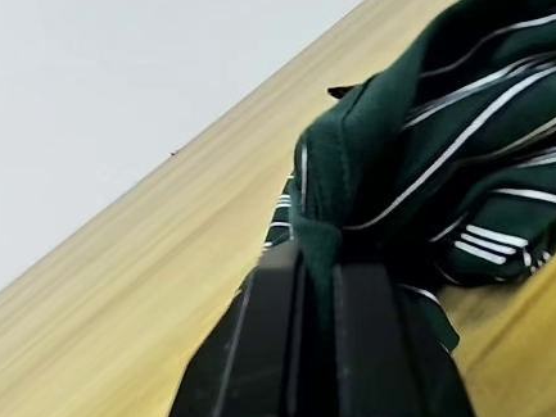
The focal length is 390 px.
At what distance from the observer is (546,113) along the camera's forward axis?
10.7cm

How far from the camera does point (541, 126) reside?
4.27 inches

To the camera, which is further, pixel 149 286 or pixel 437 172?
pixel 149 286

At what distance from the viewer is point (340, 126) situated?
0.270 ft

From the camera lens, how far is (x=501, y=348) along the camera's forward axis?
130 millimetres

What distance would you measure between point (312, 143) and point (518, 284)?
0.326 ft

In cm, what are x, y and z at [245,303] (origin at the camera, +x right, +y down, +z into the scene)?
(-0.5, 1.6, 6.6)

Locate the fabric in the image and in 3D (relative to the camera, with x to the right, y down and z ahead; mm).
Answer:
[509,119], at (65, -25, 105)

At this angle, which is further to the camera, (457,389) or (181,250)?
(181,250)

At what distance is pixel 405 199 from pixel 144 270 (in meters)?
0.334

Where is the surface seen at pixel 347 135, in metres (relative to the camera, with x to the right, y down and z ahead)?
(0.015, -0.015, 0.081)

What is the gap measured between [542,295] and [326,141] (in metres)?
0.110

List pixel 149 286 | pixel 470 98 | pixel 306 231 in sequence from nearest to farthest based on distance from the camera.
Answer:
pixel 306 231
pixel 470 98
pixel 149 286

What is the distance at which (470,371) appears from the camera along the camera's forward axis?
13.0 cm

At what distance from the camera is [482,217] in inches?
4.88

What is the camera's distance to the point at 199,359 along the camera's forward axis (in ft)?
0.210

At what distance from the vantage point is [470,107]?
0.103m

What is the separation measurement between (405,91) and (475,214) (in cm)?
5.8
